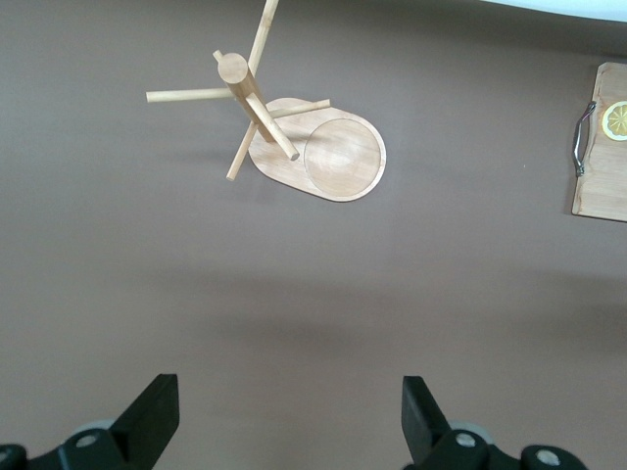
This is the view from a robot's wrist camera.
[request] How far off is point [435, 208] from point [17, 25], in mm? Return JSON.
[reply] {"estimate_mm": 692}
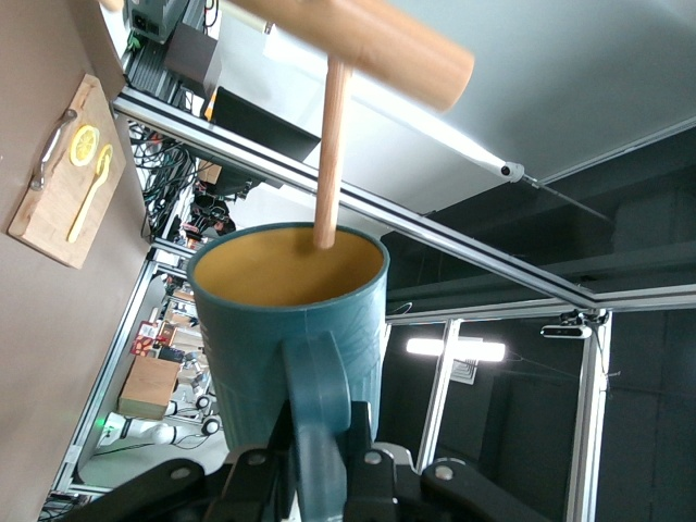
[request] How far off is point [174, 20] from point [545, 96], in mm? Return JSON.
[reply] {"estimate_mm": 3301}
